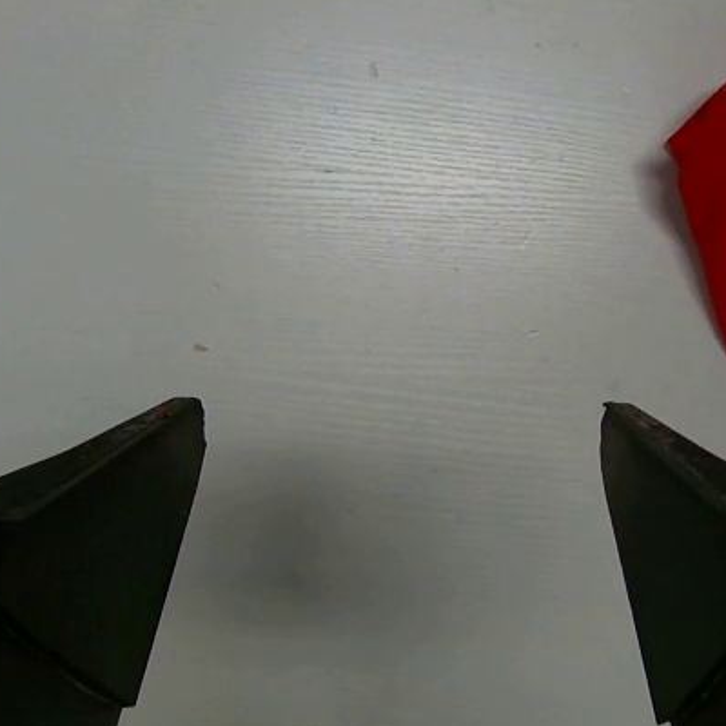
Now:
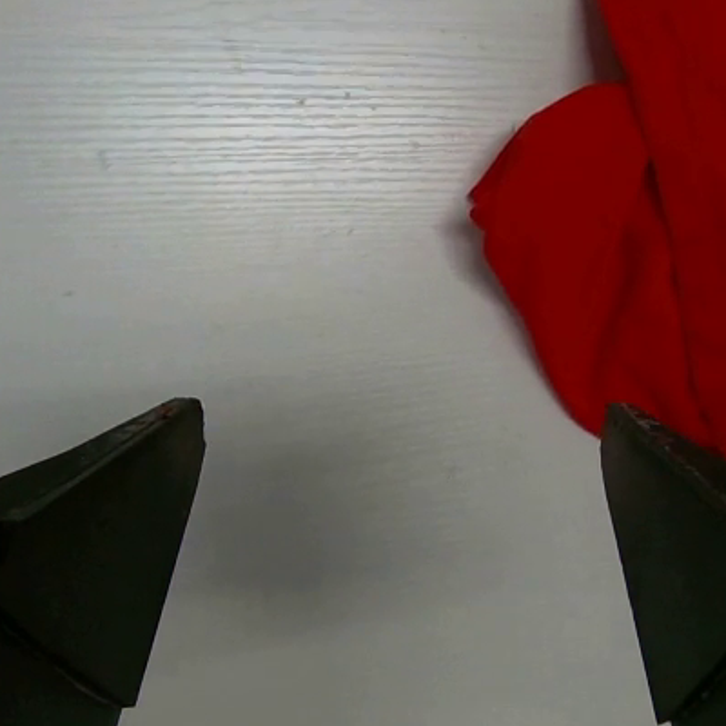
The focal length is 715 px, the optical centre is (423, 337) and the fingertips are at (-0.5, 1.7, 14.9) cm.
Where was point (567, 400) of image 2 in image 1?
out of view
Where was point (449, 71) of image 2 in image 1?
[664, 35]
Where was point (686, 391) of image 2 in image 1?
out of view
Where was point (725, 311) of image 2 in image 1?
out of view
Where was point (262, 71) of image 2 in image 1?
[507, 17]
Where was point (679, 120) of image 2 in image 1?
out of view
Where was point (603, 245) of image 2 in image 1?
out of view
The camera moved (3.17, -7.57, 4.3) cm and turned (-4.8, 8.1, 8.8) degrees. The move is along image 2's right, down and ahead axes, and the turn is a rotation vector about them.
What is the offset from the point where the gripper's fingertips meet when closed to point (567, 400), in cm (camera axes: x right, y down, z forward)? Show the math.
Match in image 1: out of view, so can't triangulate
Depth by eye ≈ 32.0 cm
Right of the camera = (x - centre x) · depth / focal length = (567 - 423) · 32.0 / 715 = 6.4 cm
Down from the camera = (y - centre y) · depth / focal length = (400 - 337) · 32.0 / 715 = 2.8 cm
Offset = (right, down, depth) - fingertips = (6.4, 2.8, 32.0) - (-0.5, 1.7, 14.9) = (6.9, 1.1, 17.1) cm
Is that point where the fingertips would close? no
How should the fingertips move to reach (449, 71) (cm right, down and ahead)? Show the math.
Match in image 1: (664, 35)
Lens distortion: small
Without the rotation = (664, 35) rotated by (4.8, -8.1, -8.8) degrees = (510, -53)
Parallax in y = -53 - 71 = -124 px
Pixels from centre = -53 - 337 = -390 px
Depth = (focal length · move down - pixels from centre · move ahead) / parallax = (715 · (-7.57) - (-390) · 4.3) / (-124) = (-5412.55 - (-1677)) / (-124) = -3735.55 / (-124) = 30.1 cm
Right of the camera = (x - centre x) · depth / focal length = (449 - 423) · 30.1 / 715 = 1.1 cm
Down from the camera = (y - centre y) · depth / focal length = (71 - 337) · 30.1 / 715 = -11.2 cm
Offset = (right, down, depth) - fingertips = (1.1, -11.2, 30.1) - (-0.5, 1.7, 14.9) = (1.6, -12.9, 15.2) cm
Is that point where the fingertips would close? no
